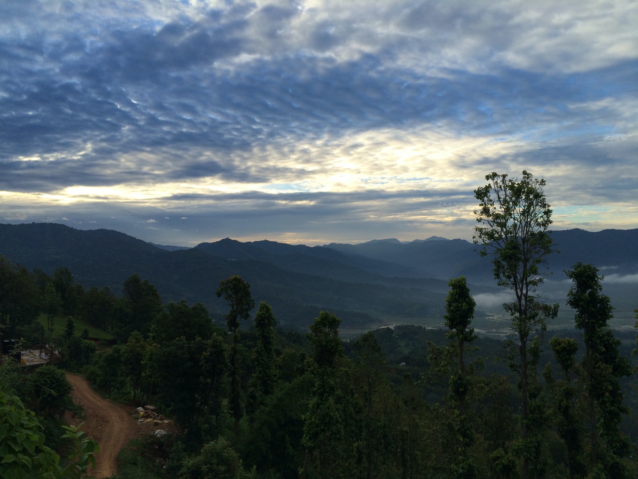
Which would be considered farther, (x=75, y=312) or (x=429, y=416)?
(x=75, y=312)

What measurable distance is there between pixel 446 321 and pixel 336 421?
311 inches

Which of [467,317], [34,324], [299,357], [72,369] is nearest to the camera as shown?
[467,317]

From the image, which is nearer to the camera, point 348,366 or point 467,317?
point 467,317

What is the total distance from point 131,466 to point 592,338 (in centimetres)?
2378

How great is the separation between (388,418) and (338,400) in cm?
530

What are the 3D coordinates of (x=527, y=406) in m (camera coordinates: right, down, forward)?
(8.47, 6.76, 14.66)

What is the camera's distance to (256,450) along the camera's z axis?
21.8 metres

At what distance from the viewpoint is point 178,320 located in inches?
1369

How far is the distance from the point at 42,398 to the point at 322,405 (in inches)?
709

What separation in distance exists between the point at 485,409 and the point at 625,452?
73.7 ft

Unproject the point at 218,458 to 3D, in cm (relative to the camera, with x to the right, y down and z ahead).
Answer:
(-441, 961, 1592)

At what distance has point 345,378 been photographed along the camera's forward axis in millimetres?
26078

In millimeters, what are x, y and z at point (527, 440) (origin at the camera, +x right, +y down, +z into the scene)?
(8214, 7905, 14258)

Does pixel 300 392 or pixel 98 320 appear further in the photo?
pixel 98 320

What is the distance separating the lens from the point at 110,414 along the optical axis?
2905 centimetres

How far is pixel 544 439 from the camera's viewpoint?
1556cm

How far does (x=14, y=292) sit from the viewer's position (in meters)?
54.0

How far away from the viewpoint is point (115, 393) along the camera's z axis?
34.6 m

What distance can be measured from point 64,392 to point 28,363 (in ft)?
71.9

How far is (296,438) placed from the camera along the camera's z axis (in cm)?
2422

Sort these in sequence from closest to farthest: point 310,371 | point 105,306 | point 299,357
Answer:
point 310,371 → point 299,357 → point 105,306

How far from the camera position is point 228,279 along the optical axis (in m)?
24.1
